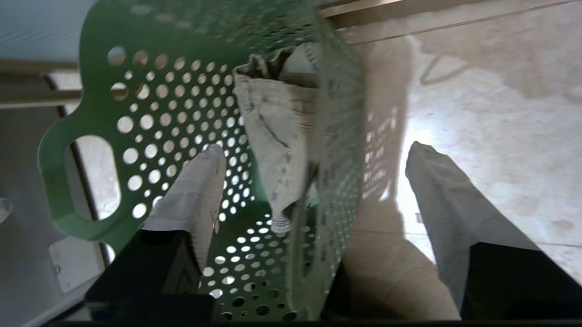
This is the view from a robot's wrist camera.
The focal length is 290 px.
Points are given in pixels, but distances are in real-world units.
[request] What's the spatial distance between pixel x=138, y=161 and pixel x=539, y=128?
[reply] approx. 0.56 m
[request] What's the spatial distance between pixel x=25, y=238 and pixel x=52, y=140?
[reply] approx. 0.63 m
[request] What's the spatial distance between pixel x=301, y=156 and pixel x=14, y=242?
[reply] approx. 0.76 m
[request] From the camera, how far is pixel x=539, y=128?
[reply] approx. 0.42 m
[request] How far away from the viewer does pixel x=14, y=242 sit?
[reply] approx. 0.71 m
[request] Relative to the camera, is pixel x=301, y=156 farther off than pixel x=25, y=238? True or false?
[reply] false
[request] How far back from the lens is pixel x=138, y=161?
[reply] approx. 0.39 m
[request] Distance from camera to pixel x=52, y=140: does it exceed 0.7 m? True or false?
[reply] false
